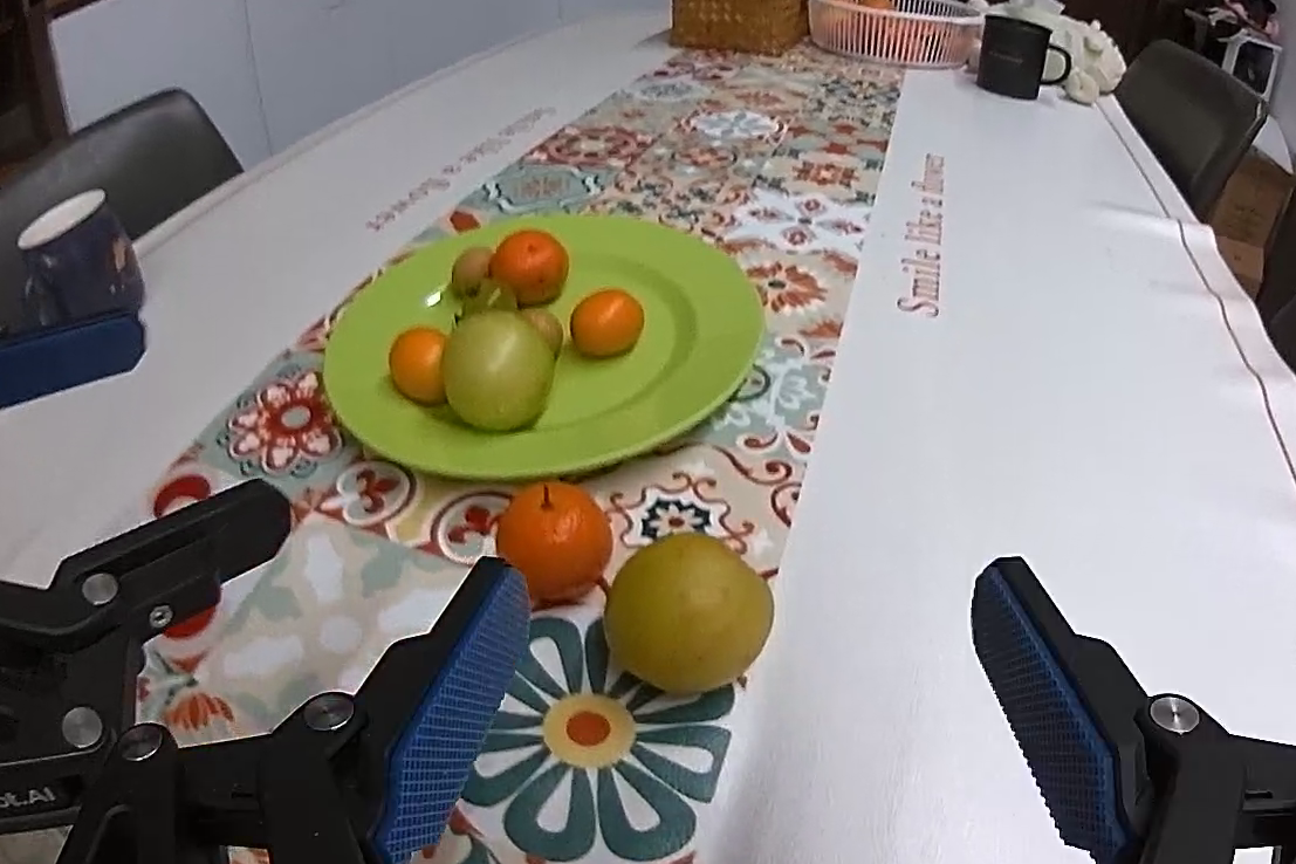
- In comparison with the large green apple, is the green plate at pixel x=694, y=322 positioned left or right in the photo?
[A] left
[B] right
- [B]
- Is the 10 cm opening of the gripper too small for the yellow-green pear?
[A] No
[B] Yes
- [A]
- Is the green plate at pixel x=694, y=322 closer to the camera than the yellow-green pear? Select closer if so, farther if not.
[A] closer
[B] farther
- [B]
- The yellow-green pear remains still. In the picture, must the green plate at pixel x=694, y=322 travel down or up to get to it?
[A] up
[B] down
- [B]
